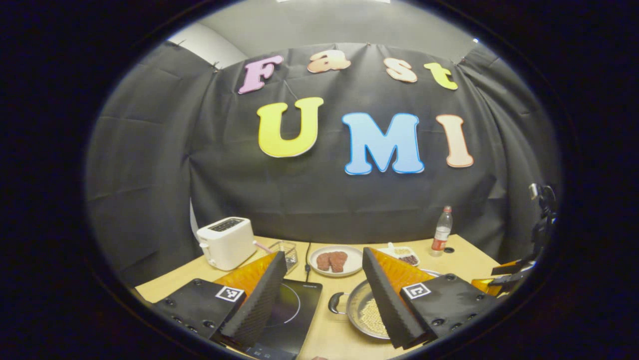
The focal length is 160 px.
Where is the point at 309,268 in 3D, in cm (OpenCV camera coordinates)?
(-3.6, 33.9, 48.1)

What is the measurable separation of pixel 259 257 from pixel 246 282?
0.61 meters

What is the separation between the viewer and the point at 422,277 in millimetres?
75

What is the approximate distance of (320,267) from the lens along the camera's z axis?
503mm

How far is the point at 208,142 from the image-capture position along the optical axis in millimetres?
780

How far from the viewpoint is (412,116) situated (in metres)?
0.61

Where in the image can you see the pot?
(365, 308)

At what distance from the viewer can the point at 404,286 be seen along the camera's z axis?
0.230 ft

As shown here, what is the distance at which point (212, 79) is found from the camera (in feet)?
2.56

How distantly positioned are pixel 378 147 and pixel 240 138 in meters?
0.70

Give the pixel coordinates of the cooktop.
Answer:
(294, 308)

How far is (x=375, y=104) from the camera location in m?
0.64

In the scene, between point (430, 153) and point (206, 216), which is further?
point (206, 216)

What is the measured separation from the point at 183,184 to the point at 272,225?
0.63m

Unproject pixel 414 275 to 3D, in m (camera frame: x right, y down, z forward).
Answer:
(0.068, 0.077, 0.082)

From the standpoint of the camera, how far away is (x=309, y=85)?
0.70 m

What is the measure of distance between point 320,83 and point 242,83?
52.5 cm

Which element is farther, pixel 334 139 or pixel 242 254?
pixel 334 139

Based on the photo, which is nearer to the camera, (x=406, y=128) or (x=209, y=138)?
(x=406, y=128)
